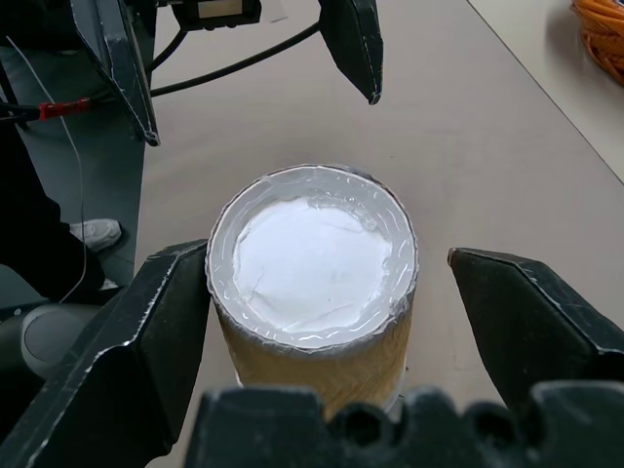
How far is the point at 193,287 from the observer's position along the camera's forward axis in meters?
0.086

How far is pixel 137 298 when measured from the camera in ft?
0.213

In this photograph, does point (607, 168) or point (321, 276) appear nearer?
point (321, 276)

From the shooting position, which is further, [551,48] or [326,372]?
[551,48]

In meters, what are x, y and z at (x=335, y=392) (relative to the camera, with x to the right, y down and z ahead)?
(0.006, 0.035, 0.085)

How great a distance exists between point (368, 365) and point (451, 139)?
303 millimetres

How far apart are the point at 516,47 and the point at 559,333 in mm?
463

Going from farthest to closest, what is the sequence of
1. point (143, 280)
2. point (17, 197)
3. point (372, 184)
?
1. point (17, 197)
2. point (372, 184)
3. point (143, 280)

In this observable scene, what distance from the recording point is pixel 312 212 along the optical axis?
97mm

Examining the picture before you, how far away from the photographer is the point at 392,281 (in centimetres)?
8.4

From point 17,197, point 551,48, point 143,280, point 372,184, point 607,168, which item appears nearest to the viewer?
point 143,280

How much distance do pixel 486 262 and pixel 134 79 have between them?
0.105 metres

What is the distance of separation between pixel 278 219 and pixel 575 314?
0.063 m

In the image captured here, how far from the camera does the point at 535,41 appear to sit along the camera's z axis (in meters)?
0.426

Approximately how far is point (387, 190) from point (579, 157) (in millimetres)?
312

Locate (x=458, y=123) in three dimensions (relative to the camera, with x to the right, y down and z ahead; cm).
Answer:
(13.9, -10.1, 35.3)

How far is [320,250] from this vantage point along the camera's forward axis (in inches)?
3.55

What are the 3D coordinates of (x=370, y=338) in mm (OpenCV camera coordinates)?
(13, 21, 77)

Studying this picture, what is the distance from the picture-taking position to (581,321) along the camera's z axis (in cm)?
6.1

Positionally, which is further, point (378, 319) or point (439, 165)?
point (439, 165)

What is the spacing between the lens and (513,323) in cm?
7.5

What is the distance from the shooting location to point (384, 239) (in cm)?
9.1
